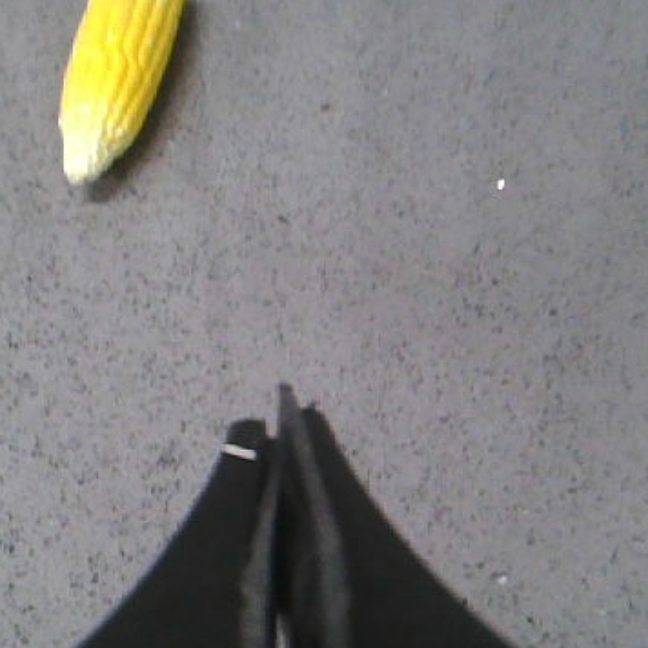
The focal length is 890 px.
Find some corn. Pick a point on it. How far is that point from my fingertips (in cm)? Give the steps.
Where the fingertips would meet: at (288, 485), depth ≈ 11.7 cm
Corn: at (122, 42), depth ≈ 45.3 cm
Forward = object depth - fingertip depth = 45.3 - 11.7 = 33.6 cm
Right of the fingertips ≈ -7.5 cm
Down from the fingertips ≈ -13.1 cm
Straight-line distance = √(forward² + right² + down²) = √(33.6² + (-7.5)² + (-13.1)²) = 36.8 cm
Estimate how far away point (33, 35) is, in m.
0.533
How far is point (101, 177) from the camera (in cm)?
44.0
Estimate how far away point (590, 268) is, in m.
0.386
